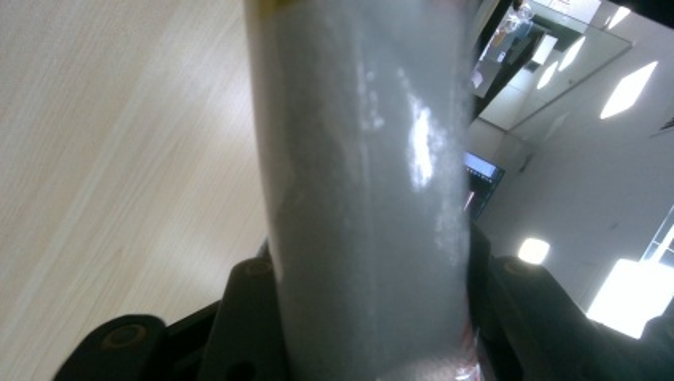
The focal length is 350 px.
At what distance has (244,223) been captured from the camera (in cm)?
51.3

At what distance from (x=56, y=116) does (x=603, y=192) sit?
4295 millimetres

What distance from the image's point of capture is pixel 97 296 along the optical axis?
28.7cm

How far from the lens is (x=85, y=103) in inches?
7.44

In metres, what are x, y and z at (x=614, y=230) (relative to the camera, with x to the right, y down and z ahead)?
(2.587, 0.379, 3.188)

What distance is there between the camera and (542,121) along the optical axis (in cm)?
436.7

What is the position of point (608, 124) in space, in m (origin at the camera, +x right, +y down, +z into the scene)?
(2.915, -0.707, 3.677)

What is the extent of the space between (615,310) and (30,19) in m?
3.885

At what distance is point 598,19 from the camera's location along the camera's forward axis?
397.0cm

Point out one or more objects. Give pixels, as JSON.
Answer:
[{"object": "bag", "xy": [366, 191]}]

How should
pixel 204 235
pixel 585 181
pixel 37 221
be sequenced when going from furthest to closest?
pixel 585 181, pixel 204 235, pixel 37 221

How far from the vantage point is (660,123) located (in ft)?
10.498

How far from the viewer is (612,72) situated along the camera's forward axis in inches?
151.93

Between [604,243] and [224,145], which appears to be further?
[604,243]

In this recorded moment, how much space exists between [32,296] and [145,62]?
170 millimetres

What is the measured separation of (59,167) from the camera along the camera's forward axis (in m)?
0.195

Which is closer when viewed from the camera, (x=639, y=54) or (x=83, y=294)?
(x=83, y=294)

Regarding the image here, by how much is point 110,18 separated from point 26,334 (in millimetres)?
220
